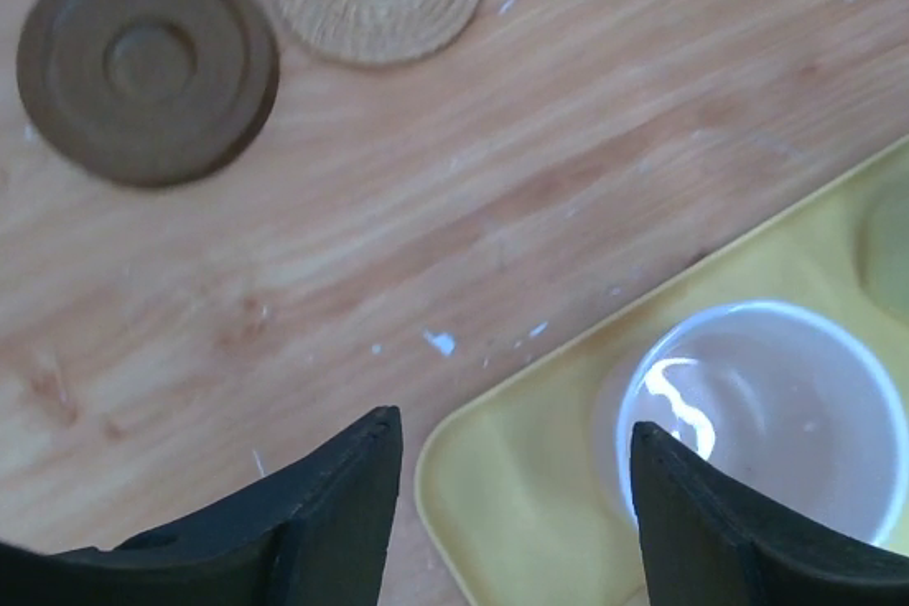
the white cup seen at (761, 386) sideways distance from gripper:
Right: 3.5 inches.
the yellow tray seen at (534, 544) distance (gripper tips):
5.3 inches.
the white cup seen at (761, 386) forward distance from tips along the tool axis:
2.5 inches.
